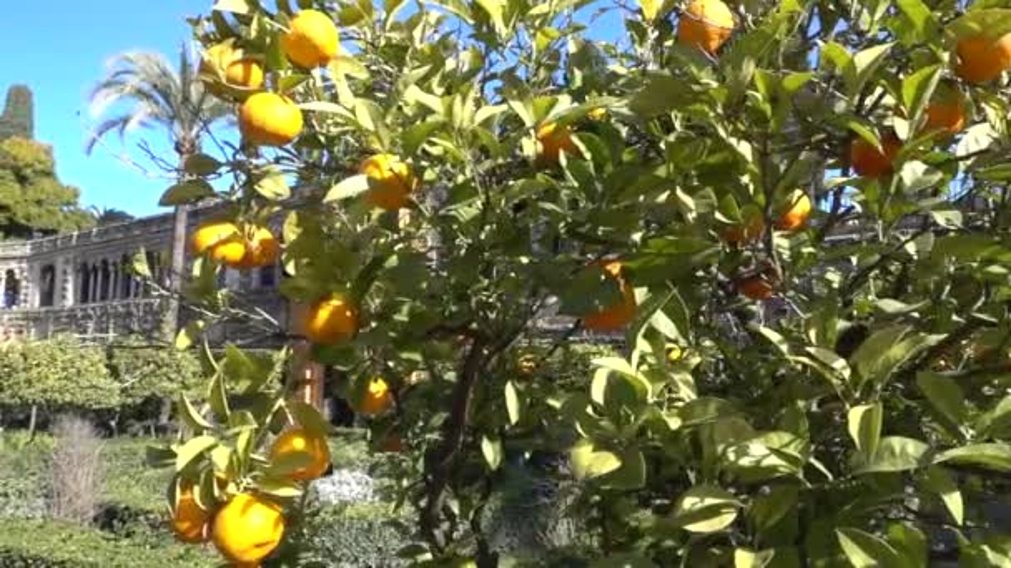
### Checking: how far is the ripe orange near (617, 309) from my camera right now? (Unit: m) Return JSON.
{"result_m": 1.83}

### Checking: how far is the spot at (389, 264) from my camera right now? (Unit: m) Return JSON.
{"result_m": 1.94}

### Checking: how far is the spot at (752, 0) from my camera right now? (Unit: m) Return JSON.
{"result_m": 1.83}

